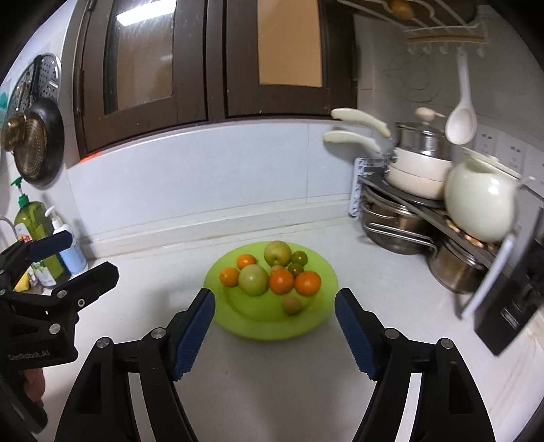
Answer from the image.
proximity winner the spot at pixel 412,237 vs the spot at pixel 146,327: spot at pixel 146,327
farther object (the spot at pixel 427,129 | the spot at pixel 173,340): spot at pixel 427,129
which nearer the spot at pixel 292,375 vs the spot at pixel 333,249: spot at pixel 292,375
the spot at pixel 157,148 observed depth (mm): 353
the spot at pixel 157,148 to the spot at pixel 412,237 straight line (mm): 544
